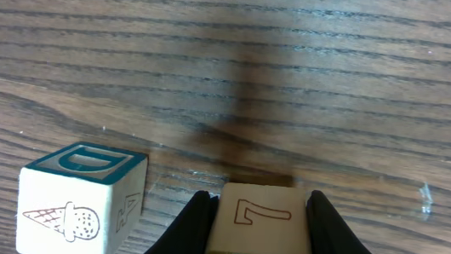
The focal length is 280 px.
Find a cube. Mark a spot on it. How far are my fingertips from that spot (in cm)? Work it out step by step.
Where the fingertips would meet: pixel (249, 208), depth ≈ 9.5 cm
Cube: pixel (259, 233), depth ≈ 7.7 cm
Ahead = object depth − fingertip depth = 7.7 − 9.5 = -1.8 cm
Right of the fingertips ≈ 0.3 cm
Down from the fingertips ≈ 0.1 cm
Total distance = √(ahead² + right² + down²) = √((-1.8)² + 0.3² + 0.1²) = 1.8 cm
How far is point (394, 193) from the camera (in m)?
0.116
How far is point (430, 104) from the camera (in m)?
0.109
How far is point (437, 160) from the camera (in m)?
0.113
